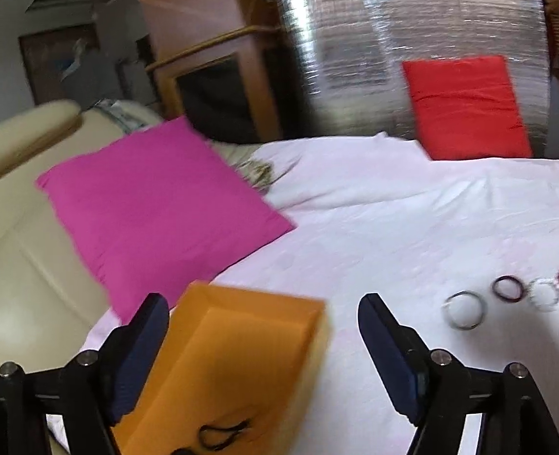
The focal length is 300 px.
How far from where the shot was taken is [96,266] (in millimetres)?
430

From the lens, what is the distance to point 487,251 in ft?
1.319

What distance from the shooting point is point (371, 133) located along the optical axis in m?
1.083

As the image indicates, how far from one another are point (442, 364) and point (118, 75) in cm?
490.3

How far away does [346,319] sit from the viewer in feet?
1.251

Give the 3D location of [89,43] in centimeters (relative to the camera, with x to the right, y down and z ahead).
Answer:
(-301.1, -295.5, 339.0)

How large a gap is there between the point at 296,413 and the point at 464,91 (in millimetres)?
995

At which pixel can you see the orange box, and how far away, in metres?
(262,352), 0.359 metres

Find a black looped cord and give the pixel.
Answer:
(224,437)

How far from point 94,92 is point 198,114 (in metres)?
3.474

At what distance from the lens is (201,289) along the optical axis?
0.414 metres

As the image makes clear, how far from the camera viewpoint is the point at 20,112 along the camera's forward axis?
2.612m

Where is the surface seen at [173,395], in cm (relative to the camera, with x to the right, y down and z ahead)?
(-13.5, 22.3, 33.1)

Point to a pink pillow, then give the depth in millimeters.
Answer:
(160, 206), 493 millimeters

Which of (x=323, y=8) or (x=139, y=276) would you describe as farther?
(x=323, y=8)

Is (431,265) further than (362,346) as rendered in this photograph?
Yes

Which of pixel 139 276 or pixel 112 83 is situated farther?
pixel 112 83

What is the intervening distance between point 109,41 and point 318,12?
4950 millimetres

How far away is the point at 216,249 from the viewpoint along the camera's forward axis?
0.514 m

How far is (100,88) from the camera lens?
3295mm
